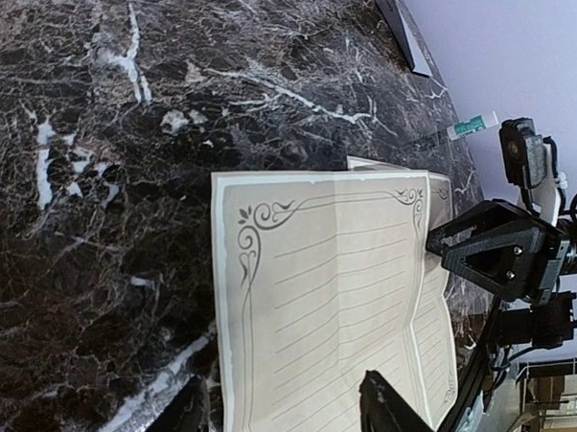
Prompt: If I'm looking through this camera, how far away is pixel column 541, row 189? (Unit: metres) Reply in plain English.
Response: Along the camera's viewing axis, pixel column 541, row 189 is 0.213 m out.

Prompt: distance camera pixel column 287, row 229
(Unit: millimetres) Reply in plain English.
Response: Pixel column 287, row 229 appears at a camera distance of 151 mm.

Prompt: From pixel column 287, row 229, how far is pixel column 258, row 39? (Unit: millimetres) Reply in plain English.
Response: The estimated distance from pixel column 258, row 39 to pixel column 287, row 229 is 153 mm.

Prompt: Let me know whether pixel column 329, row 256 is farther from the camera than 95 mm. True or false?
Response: True

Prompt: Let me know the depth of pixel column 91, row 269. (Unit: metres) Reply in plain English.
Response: The estimated depth of pixel column 91, row 269 from the camera is 0.116 m.

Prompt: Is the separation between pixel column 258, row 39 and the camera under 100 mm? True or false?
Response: False

